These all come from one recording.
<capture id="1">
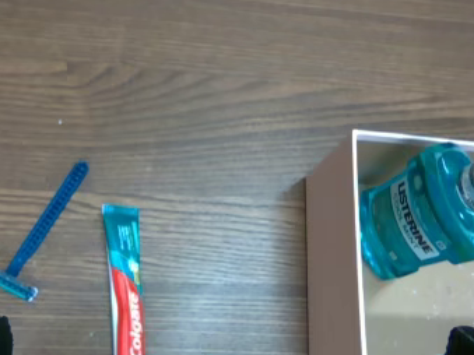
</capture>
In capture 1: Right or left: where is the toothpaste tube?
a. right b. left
b

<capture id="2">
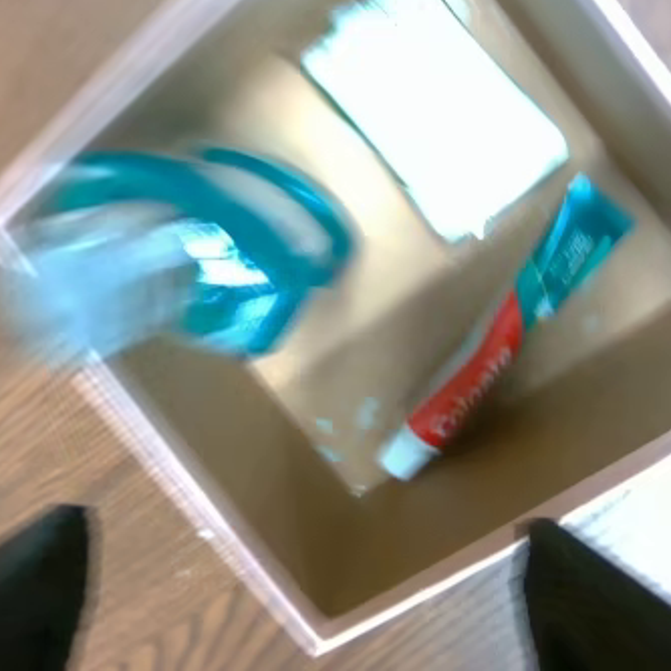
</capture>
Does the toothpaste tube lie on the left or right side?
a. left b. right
b

